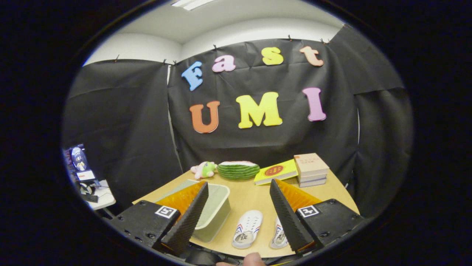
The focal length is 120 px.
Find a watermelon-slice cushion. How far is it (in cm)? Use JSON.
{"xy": [238, 170], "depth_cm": 71.3}
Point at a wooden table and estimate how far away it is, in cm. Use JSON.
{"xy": [247, 195], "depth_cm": 55.8}
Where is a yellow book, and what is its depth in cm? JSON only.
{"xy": [276, 172], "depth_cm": 66.4}
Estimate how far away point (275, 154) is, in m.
0.900
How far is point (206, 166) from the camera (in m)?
0.796
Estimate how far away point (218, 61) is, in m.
0.930
